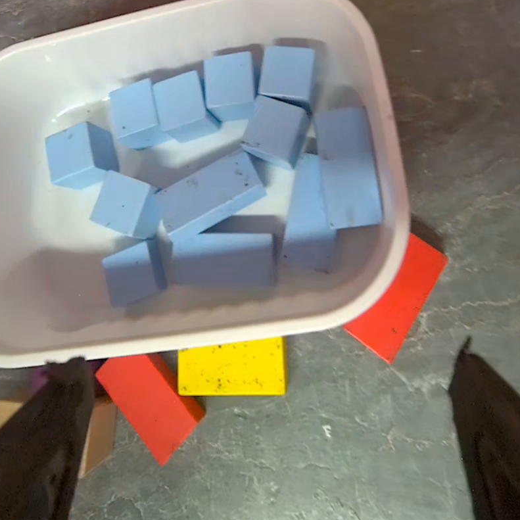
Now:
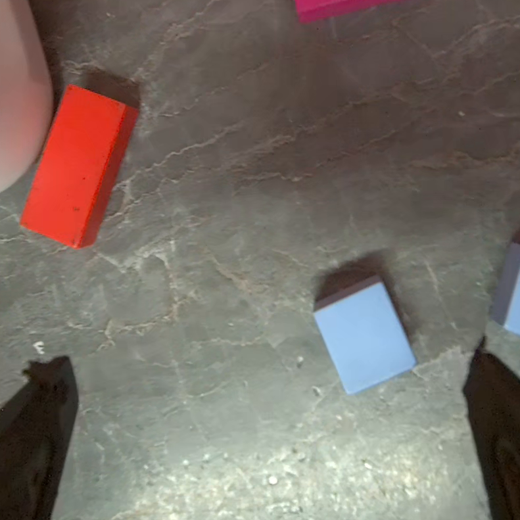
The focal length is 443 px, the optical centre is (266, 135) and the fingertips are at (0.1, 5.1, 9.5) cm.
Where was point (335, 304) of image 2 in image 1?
out of view
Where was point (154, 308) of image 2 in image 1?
[435, 430]
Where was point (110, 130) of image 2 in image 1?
[432, 275]
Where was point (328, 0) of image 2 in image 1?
out of view
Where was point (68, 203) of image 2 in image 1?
[388, 324]
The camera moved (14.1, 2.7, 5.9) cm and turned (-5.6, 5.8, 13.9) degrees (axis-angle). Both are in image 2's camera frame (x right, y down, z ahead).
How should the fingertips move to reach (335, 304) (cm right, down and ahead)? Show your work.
Match in image 1: out of view, so can't triangulate
Estimated depth ≈ 16.8 cm
Right of the camera ≈ 2.6 cm
Down from the camera ≈ 6.0 cm
From the fingertips = (right, down, depth) - fingertips = (2.6, 6.0, 16.8) - (0.1, 5.1, 9.5) = (2.5, 0.9, 7.3) cm
Between the fingers? no
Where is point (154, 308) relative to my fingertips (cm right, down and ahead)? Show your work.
Match in image 1: (435, 430)
Lens distortion: small
With the camera's turn undone = (435, 430) rotated by (5.6, -5.8, -13.9) degrees = (433, 323)
Shift in x = 433 - 154 = 279 px
Pixels from centre = 433 - 266 = 167 px
Depth = (focal length × move right - pixels from centre × move ahead) / shift = (443 × 14.1 - 167 × 5.9) / 279 = (6246.3 - 985.3) / 279 = 5261 / 279 = 18.9 cm
Right of the camera ≈ -4.8 cm
Down from the camera ≈ 6.9 cm
From the fingertips = (right, down, depth) - fingertips = (-4.8, 6.9, 18.9) - (0.1, 5.1, 9.5) = (-4.9, 1.8, 9.4) cm
Between the fingers? no
